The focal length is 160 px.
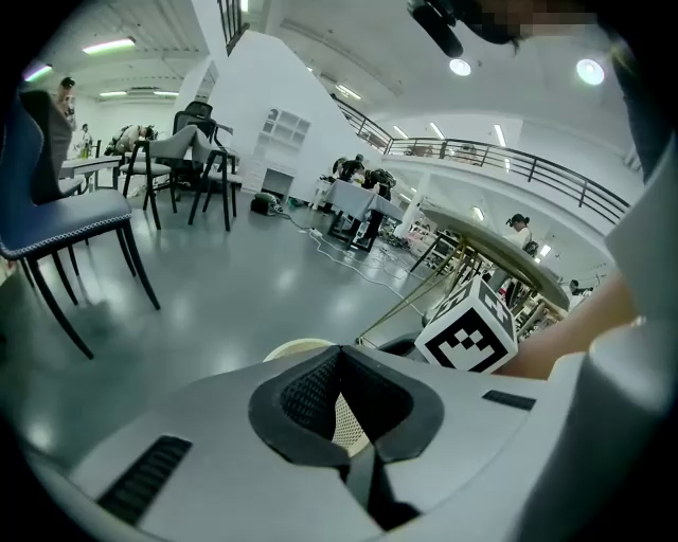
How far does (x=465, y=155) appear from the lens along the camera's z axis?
3.517m

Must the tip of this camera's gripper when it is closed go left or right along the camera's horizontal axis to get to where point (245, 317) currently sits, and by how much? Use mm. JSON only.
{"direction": "left", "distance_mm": 442}

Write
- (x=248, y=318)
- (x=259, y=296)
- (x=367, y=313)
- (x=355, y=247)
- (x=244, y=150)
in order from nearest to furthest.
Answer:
(x=248, y=318), (x=259, y=296), (x=367, y=313), (x=355, y=247), (x=244, y=150)

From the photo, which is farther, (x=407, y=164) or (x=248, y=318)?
(x=407, y=164)

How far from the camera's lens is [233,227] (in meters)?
1.392

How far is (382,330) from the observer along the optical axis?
38.68 inches

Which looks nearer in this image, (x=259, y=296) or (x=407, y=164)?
(x=259, y=296)

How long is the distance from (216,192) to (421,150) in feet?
21.700

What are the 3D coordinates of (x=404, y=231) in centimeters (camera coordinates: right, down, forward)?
(217.3, -115.9, 499.8)

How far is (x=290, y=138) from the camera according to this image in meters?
3.089

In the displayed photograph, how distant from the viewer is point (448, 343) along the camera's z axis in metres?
0.115

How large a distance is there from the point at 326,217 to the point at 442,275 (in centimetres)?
316.8

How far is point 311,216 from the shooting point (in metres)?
3.173

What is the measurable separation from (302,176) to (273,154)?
90.7cm

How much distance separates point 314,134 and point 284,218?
8.982ft

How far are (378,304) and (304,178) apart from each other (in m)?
3.881

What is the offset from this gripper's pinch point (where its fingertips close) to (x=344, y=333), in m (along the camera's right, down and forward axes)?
(0.029, 0.317, 0.726)

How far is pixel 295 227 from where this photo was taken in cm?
211.1

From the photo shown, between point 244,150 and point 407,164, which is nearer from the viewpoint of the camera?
point 244,150

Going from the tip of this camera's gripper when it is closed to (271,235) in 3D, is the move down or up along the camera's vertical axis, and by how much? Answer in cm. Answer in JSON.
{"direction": "up", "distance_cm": 37.3}

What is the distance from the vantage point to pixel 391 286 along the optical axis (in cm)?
165.3

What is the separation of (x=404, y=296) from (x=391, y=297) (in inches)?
8.58

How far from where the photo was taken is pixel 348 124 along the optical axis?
11.475ft

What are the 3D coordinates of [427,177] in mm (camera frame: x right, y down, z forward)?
(2844, -2845, 4341)

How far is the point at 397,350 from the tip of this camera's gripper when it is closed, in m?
0.148

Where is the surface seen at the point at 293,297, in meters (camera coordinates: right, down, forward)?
(-0.264, 0.190, 0.931)

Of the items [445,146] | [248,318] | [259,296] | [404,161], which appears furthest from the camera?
[404,161]
